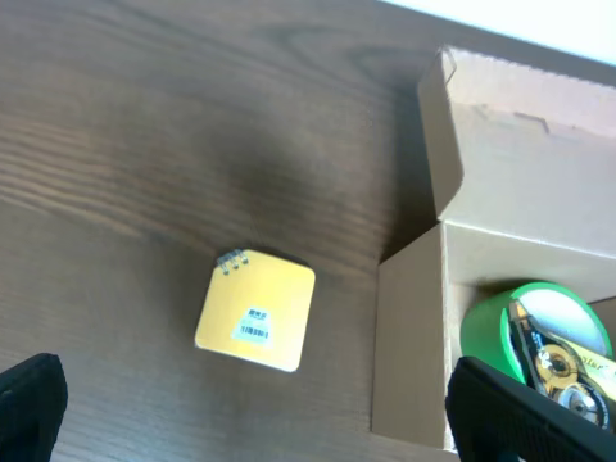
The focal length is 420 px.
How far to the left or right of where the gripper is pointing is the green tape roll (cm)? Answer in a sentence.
Measured left/right from the fingertips, the green tape roll sits 23.2 centimetres to the right.
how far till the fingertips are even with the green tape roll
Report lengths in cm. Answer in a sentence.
Measured along the approach axis, the fingertips are short of the green tape roll by 18.8 centimetres.
